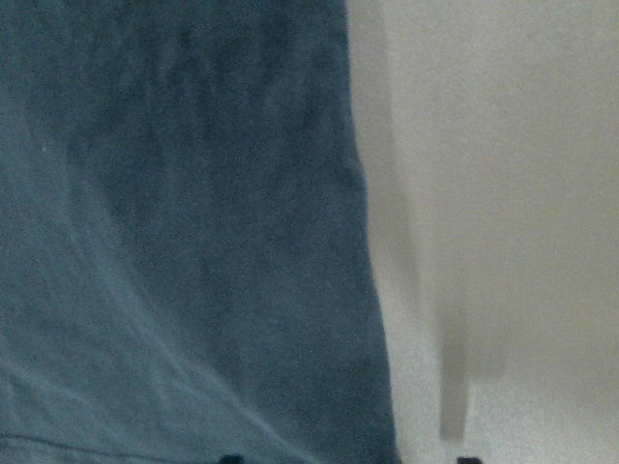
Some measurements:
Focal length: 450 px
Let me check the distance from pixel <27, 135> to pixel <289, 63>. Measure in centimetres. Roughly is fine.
10 cm.
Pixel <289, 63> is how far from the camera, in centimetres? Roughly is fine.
13 cm.
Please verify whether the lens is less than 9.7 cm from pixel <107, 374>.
No.
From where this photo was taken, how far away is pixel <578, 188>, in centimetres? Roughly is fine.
13 cm.
